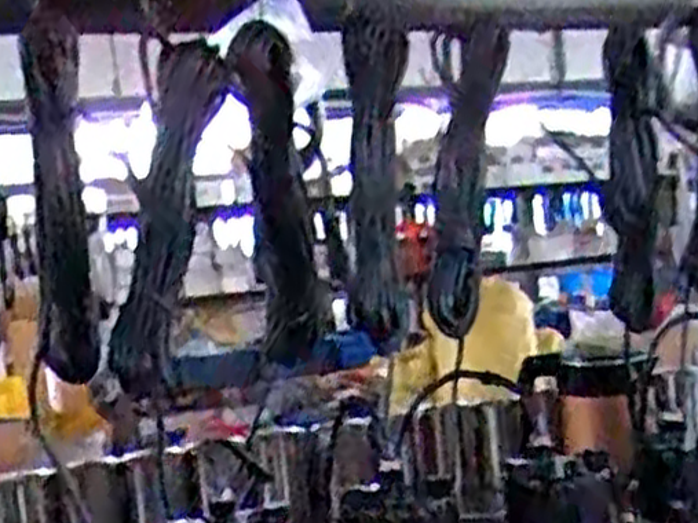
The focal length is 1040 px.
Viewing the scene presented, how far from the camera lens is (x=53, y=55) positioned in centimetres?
99.9

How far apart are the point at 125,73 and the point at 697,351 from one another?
96.6cm

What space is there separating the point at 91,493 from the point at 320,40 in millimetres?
682

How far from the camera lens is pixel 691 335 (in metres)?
1.61

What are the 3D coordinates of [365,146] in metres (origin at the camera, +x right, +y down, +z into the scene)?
(0.018, -0.120, 1.101)

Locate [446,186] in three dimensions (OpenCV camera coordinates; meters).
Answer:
(0.103, -0.079, 1.092)

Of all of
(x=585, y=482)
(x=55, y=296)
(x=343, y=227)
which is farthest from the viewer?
(x=343, y=227)

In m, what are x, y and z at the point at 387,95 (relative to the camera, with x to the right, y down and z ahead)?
(0.039, -0.166, 1.054)

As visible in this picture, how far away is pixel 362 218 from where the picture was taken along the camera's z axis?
3.548 ft

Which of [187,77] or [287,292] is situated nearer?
[187,77]

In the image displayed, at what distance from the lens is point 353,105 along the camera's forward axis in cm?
113.3

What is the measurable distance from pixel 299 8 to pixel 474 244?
0.952 ft

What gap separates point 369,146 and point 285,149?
0.10m

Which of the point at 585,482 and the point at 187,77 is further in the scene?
the point at 187,77

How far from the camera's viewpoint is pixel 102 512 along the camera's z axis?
1.36 m

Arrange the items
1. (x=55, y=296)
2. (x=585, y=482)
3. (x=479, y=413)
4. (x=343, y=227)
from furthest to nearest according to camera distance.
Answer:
(x=479, y=413) → (x=343, y=227) → (x=55, y=296) → (x=585, y=482)

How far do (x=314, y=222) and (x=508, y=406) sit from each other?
58.5 cm

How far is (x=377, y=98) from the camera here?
1.07m

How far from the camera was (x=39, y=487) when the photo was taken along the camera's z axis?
1.39 m

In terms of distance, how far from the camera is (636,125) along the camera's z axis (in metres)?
1.20

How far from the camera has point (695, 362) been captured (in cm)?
164.9

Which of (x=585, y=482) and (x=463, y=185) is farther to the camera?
(x=463, y=185)

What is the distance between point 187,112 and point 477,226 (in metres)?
0.31
